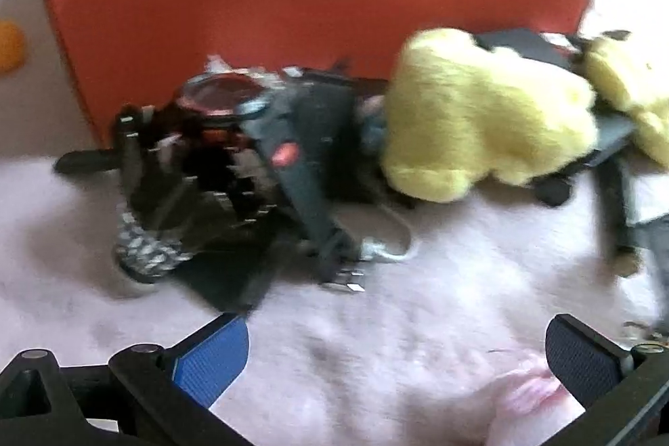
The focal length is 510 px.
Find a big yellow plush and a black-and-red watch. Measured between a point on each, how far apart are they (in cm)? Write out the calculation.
Big yellow plush: at (475, 122), depth ≈ 21.5 cm
Black-and-red watch: at (225, 101), depth ≈ 18.6 cm
Difference in the image plane ≈ 10.0 cm
Depth difference = 21.5 - 18.6 = 2.9 cm
Distance = √(difference in the image plane² + depth difference²) = √(10.0² + 2.9²) = 10.4 cm
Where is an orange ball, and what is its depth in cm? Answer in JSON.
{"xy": [2, 45], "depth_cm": 28.0}
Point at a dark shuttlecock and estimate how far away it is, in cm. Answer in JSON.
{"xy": [151, 223], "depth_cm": 18.3}
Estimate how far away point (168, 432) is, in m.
0.067
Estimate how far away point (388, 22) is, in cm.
27.1
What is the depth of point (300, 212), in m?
0.206
